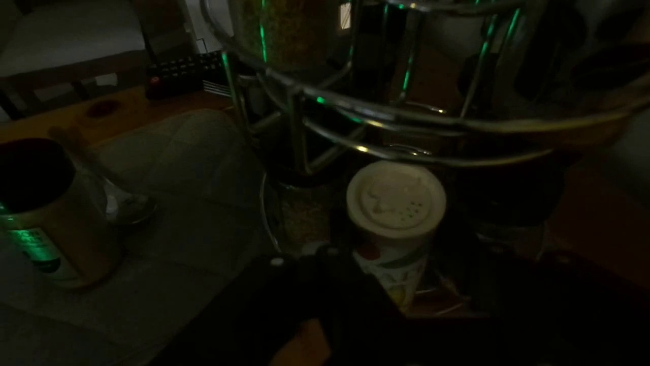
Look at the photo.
camera range to the dark-lidded jar at (56, 219)	19 centimetres
lens-to-white container at (395, 201) distance	15 centimetres
front-most of the point at (148, 79), the spoon at (126, 203)	the spoon at (126, 203)
the point at (168, 67) camera depth	36 centimetres
the point at (28, 292) vs the point at (612, 216) closest	the point at (28, 292)
distance from camera to the grey mat at (187, 167)	30 centimetres
estimated 3D distance, the dark-lidded jar at (56, 219) to the spoon at (126, 203)	7 centimetres
the point at (21, 343) depth from viewpoint	21 centimetres
